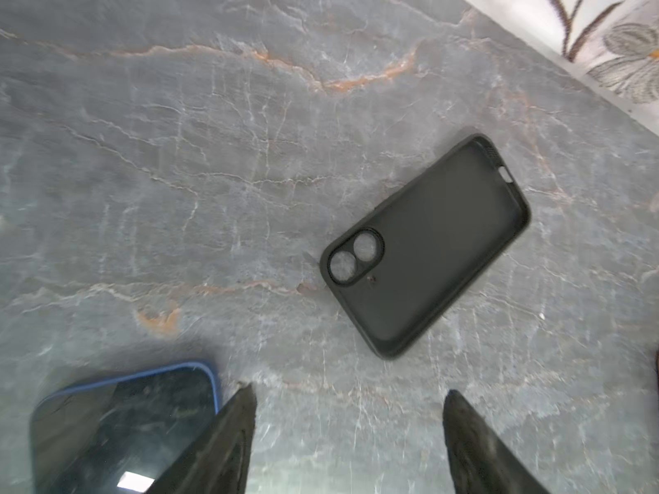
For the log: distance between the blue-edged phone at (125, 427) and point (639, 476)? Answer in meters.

~0.348 meters

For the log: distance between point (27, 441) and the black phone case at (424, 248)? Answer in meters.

~0.212 meters

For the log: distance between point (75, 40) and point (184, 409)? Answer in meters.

~0.180 meters

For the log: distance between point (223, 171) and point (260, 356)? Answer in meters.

~0.097 meters

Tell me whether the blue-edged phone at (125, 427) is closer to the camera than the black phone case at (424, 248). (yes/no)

yes

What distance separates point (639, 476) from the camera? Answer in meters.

~0.196 meters

